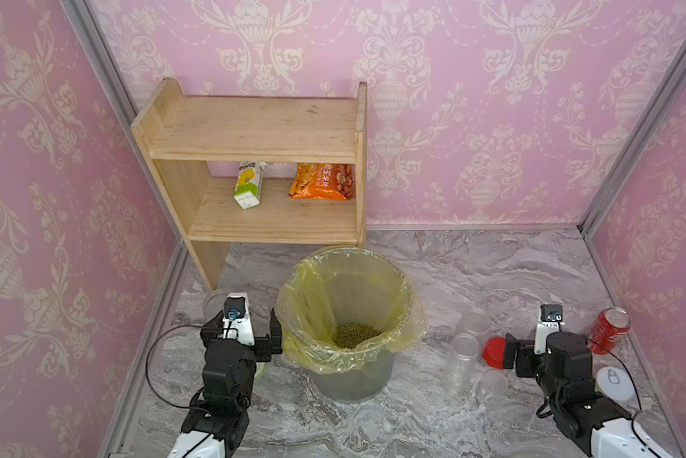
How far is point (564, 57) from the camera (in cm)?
88.3
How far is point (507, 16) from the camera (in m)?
0.823
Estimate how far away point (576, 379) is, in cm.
64.4
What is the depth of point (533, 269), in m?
1.136
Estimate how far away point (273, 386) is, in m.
0.926
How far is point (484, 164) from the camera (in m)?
1.095
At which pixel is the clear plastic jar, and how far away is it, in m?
(493, 384), 0.921 m
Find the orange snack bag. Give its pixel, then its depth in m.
(312, 181), 0.968 m
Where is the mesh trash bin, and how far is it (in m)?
(371, 383), 0.924 m
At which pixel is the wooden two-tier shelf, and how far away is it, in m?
(234, 170), 0.992 m
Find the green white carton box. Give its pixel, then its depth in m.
(247, 193), 0.941 m
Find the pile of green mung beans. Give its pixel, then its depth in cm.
(350, 334), 98.1 cm
